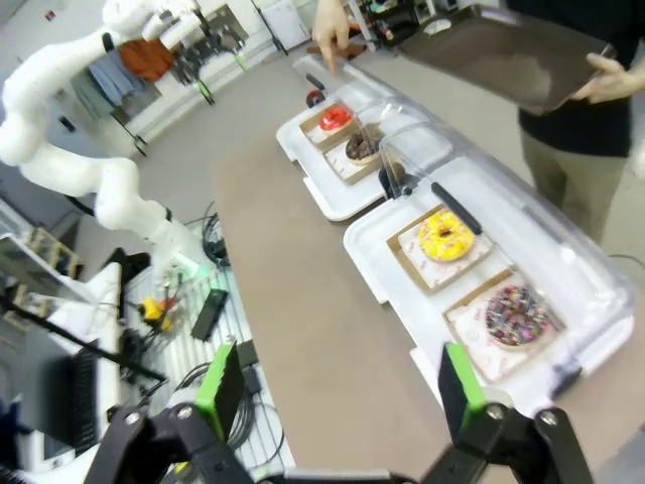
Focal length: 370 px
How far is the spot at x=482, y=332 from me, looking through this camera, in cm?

roughly 48.8 centimetres

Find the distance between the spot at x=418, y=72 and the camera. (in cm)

roughly 248.2 centimetres

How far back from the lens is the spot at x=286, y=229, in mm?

roughly 800 millimetres

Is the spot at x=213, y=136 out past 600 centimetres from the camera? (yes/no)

no

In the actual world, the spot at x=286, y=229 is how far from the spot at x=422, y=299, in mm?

roughly 356 millimetres

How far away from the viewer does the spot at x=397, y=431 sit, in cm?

roughly 47.5 centimetres

